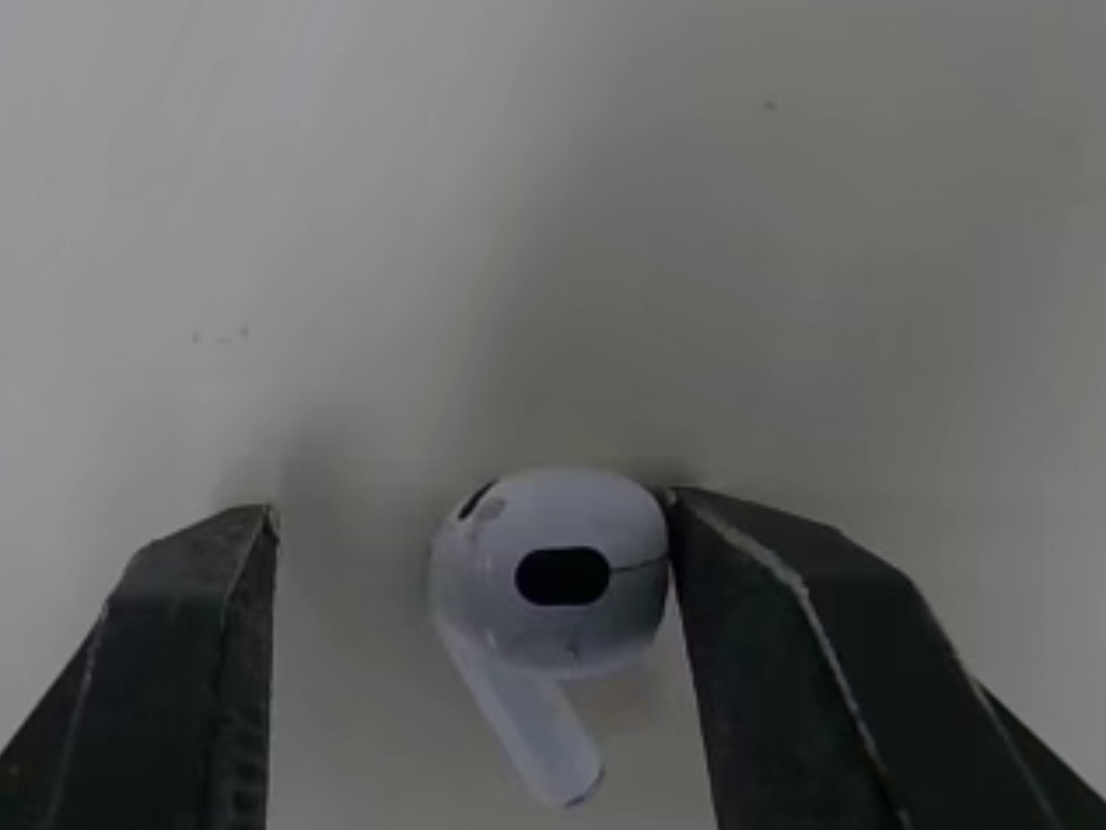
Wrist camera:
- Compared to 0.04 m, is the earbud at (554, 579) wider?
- Nope.
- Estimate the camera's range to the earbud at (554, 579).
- 0.105 m.
